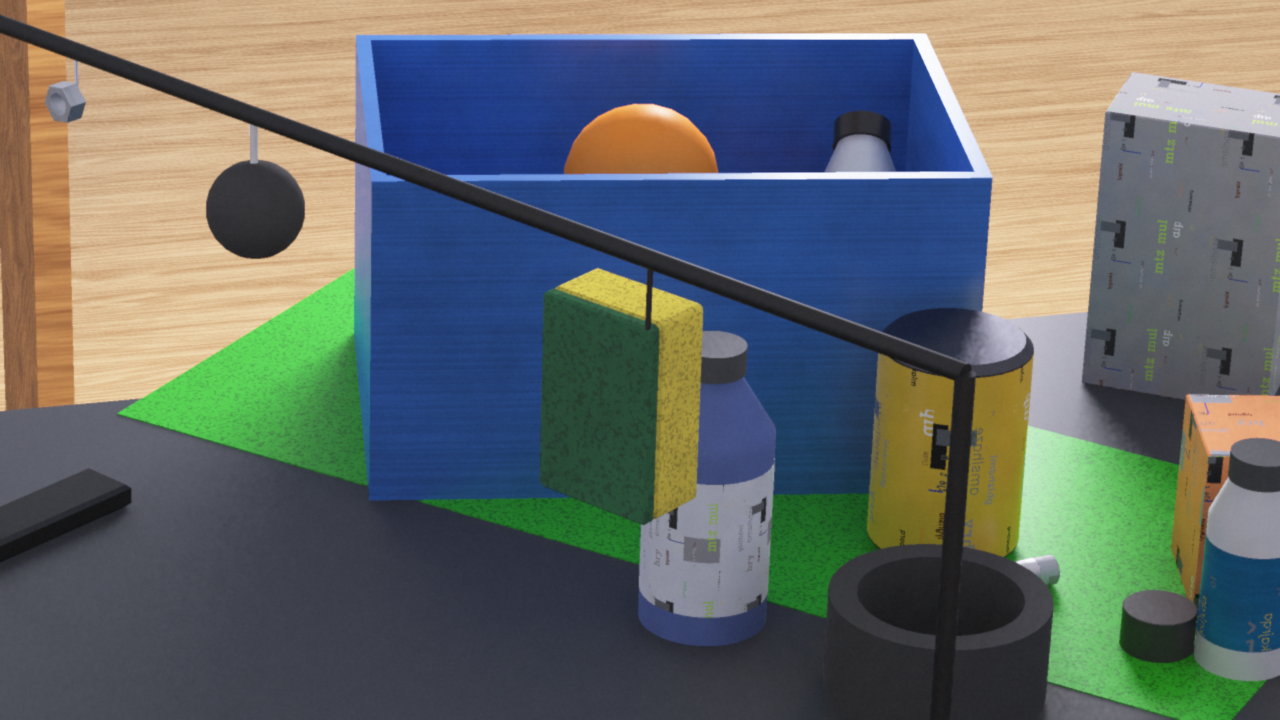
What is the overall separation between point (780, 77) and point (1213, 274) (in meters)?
0.249

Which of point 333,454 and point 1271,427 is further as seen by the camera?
point 333,454

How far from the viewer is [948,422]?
6.397 ft

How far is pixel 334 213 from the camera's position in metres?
4.378

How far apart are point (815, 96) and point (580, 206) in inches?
9.44

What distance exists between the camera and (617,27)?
193.97 inches

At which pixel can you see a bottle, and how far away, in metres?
(1243, 568), 1.876 metres

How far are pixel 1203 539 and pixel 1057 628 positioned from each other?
3.17 inches

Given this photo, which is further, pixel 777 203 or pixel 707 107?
pixel 707 107

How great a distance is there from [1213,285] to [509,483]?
390 mm

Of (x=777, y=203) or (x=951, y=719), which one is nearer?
(x=951, y=719)

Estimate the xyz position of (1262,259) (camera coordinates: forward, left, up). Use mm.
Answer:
(2130, -321, 52)

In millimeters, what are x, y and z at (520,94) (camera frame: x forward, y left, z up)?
(2160, 63, 139)

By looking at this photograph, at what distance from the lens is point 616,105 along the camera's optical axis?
216.8cm

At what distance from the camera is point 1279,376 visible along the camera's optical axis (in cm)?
219.0

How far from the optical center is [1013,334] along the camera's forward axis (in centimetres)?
197.5

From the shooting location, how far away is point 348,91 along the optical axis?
470.4 cm

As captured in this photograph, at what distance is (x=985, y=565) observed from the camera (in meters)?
1.891
